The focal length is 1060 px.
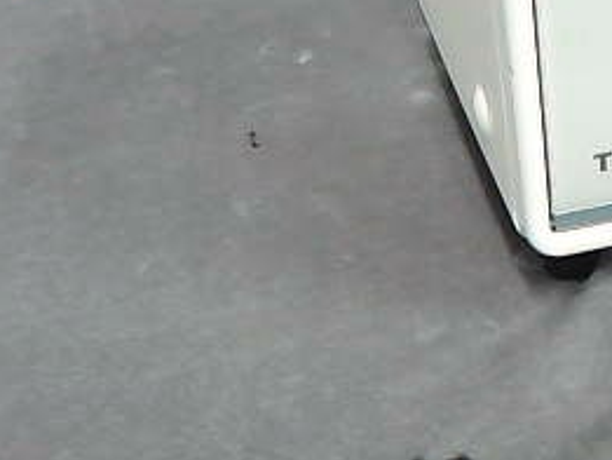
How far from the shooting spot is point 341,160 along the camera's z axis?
438mm

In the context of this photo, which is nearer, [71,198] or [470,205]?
[470,205]

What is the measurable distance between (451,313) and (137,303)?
0.112 meters

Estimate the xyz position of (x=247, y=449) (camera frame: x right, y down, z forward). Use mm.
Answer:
(-16, 62, 307)

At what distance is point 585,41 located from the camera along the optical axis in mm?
276

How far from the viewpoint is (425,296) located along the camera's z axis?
1.148 ft

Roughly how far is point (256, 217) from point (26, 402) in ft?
0.370

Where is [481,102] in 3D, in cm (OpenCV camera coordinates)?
(5.6, -4.1, 33.9)

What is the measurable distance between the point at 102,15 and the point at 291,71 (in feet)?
0.527

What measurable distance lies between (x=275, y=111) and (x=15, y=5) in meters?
0.258

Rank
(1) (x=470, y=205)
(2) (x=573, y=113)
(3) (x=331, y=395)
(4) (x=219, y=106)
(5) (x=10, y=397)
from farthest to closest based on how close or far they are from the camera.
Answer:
(4) (x=219, y=106) > (1) (x=470, y=205) > (5) (x=10, y=397) > (3) (x=331, y=395) > (2) (x=573, y=113)

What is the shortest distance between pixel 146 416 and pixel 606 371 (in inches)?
5.42

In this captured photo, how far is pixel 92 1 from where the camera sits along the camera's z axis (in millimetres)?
653

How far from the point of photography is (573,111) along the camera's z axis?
0.944 ft

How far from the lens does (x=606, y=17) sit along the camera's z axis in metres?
0.273

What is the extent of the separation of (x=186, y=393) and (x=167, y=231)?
0.098 meters

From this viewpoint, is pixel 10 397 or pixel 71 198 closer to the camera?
pixel 10 397

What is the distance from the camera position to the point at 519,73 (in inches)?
11.08

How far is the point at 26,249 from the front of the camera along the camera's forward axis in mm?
425

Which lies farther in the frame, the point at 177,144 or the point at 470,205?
the point at 177,144

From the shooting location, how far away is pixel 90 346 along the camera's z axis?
14.30 inches

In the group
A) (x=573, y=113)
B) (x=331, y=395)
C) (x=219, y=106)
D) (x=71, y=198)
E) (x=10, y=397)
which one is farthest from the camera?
(x=219, y=106)

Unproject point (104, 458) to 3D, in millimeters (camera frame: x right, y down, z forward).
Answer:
(-57, 66, 316)
